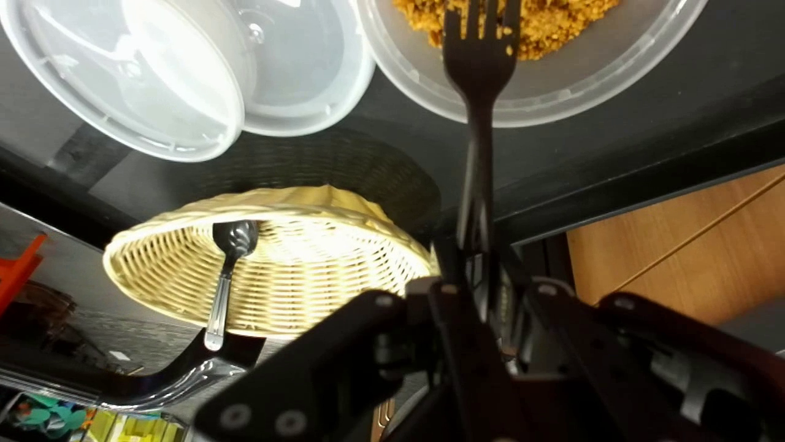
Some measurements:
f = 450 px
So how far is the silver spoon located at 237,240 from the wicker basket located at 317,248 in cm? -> 6.3 centimeters or so.
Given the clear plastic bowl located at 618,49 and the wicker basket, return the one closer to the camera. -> The clear plastic bowl is closer to the camera.
